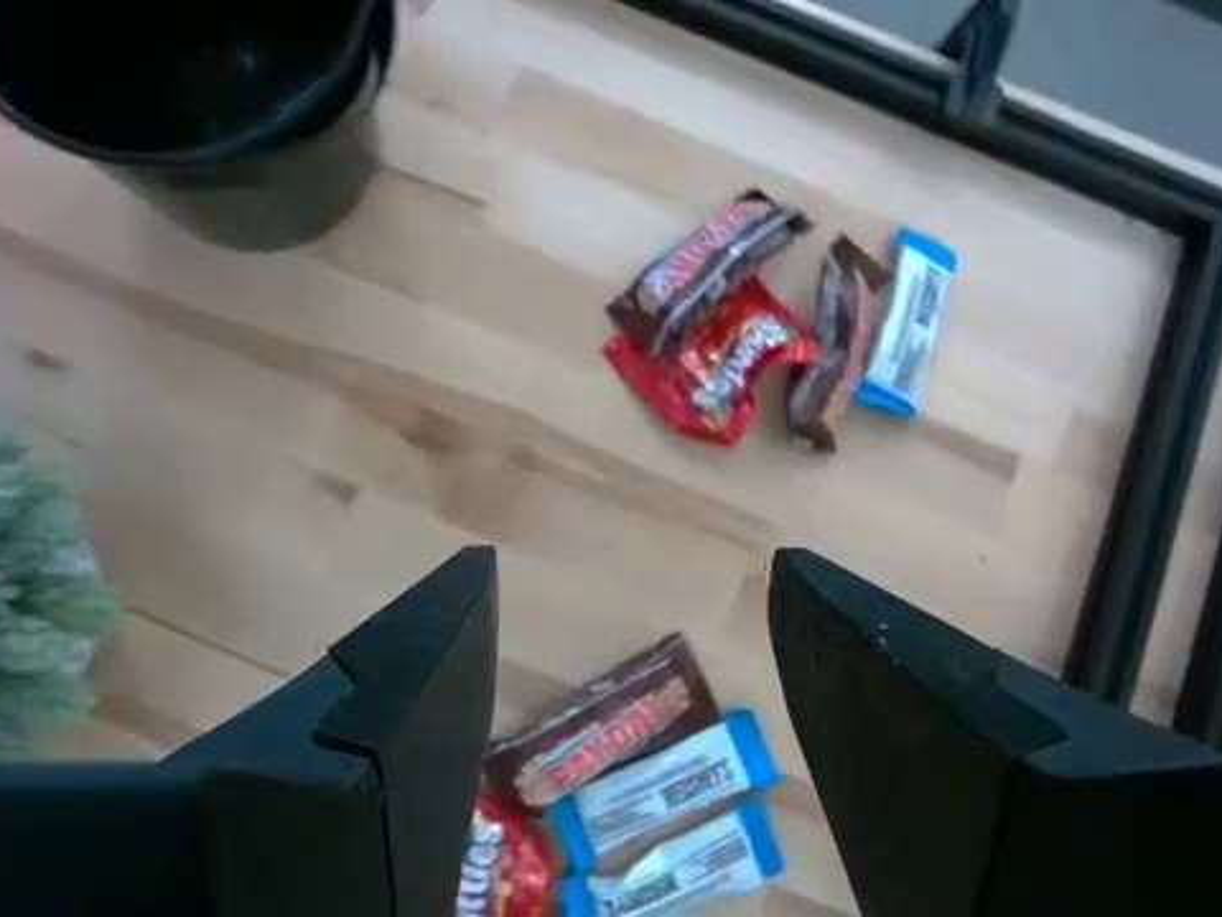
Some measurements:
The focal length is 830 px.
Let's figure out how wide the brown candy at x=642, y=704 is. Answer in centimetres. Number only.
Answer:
3.2
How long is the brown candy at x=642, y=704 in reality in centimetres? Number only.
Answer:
9.7
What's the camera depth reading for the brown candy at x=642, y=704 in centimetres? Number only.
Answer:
33.8
